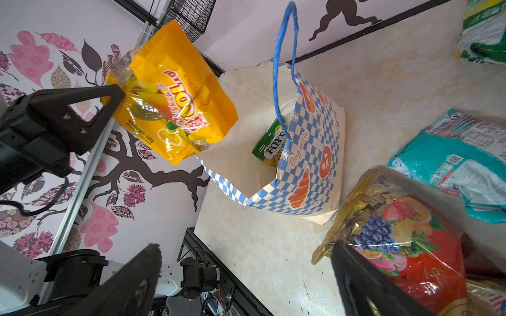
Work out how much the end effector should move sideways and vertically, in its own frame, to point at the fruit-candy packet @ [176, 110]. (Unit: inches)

The sideways and vertical offset from the gripper's axis to the fruit-candy packet @ [176, 110] is 3.6 inches to the left and 1.2 inches up.

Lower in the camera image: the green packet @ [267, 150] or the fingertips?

In the camera image, the fingertips appear lower than the green packet @ [267, 150].

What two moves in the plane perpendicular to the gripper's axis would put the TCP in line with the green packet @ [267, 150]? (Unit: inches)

The in-plane displacement from the gripper axis to the green packet @ [267, 150] amounts to 2.3 inches to the right and 5.7 inches down.

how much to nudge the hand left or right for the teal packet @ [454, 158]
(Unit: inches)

For the teal packet @ [454, 158]: 11.9 inches to the right.

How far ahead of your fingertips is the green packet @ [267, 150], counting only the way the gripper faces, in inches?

Estimated 16.2 inches.

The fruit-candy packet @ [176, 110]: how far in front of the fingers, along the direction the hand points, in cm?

That'd be 16.4 centimeters.

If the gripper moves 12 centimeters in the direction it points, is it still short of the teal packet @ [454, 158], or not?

Yes.

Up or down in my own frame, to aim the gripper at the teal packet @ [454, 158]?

To aim directly at the teal packet @ [454, 158], the end effector must shift, in its own frame, down.

